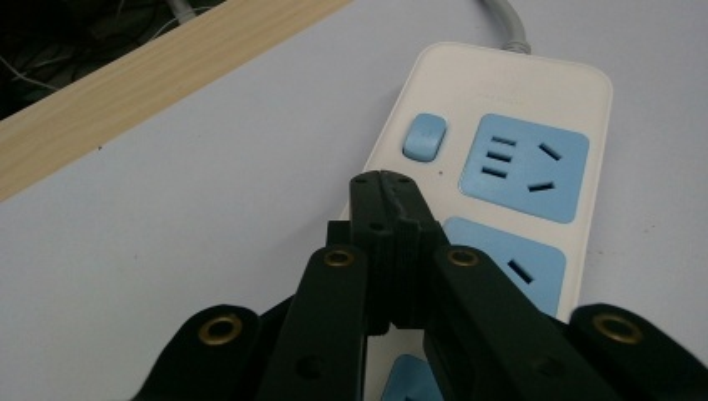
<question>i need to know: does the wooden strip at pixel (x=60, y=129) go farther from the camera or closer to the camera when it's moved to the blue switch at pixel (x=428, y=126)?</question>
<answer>Closer</answer>
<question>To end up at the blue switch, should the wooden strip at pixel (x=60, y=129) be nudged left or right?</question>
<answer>Right</answer>
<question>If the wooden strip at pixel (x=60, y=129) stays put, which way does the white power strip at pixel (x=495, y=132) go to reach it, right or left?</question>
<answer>Left</answer>
